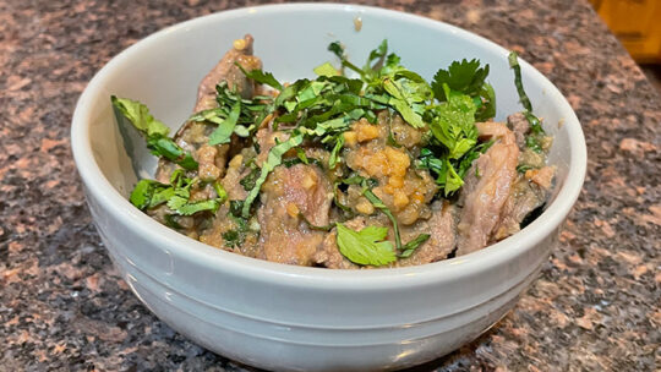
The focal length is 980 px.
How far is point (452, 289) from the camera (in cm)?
22.9
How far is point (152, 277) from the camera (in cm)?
23.9
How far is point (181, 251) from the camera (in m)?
0.227
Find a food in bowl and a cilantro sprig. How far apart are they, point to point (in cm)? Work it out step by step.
Food in bowl: at (347, 164), depth: about 27.2 cm
Cilantro sprig: at (174, 195), depth: about 27.5 cm
Gap across the image: about 4.9 cm
Depth gap = 27.5 - 27.2 = 0.3 cm
Distance = sqrt(gap across the image^2 + depth gap^2) = sqrt(4.9^2 + 0.3^2) = 4.9 cm
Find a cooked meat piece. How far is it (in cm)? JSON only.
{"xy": [208, 102], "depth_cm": 30.4}
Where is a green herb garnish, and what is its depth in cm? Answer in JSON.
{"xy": [152, 131], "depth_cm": 30.3}
